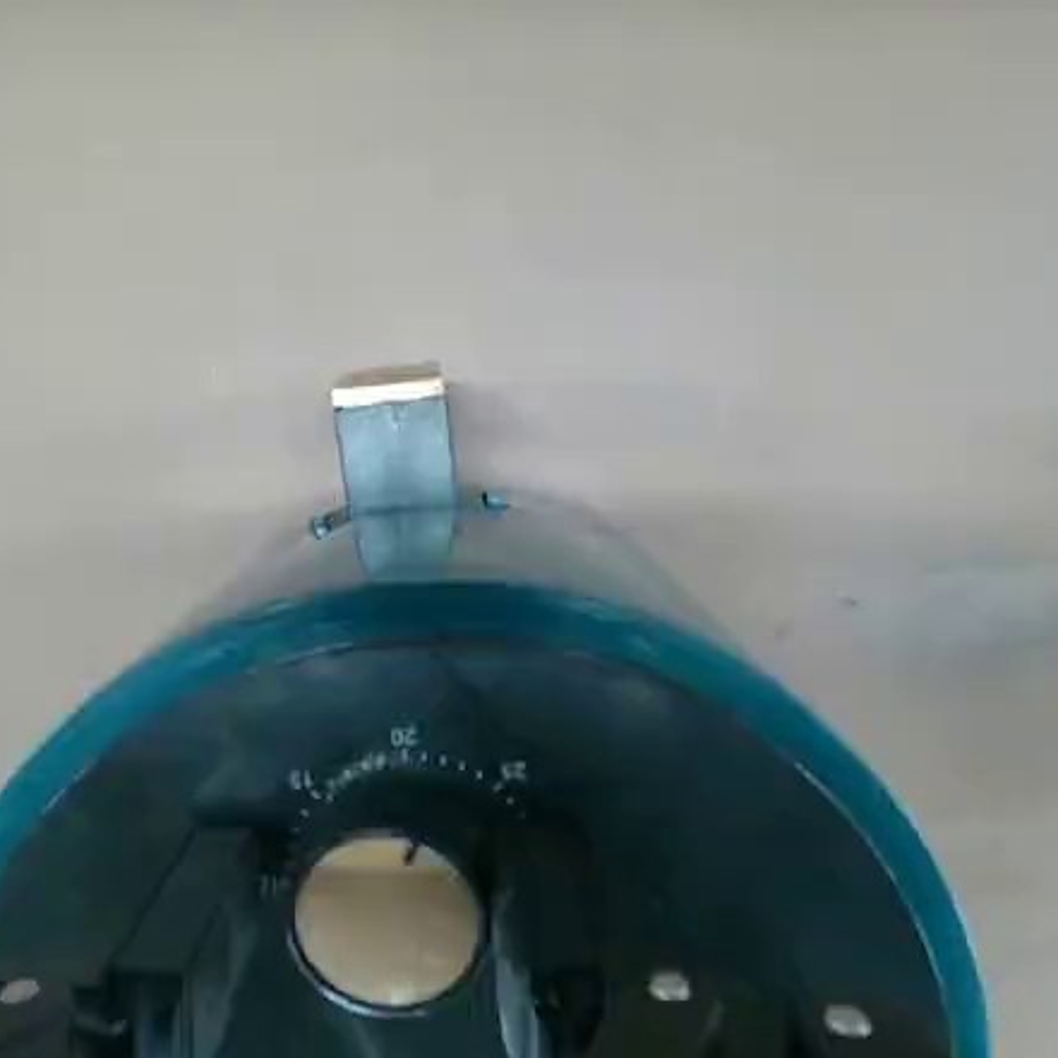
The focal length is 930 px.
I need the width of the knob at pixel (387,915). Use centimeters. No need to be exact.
3
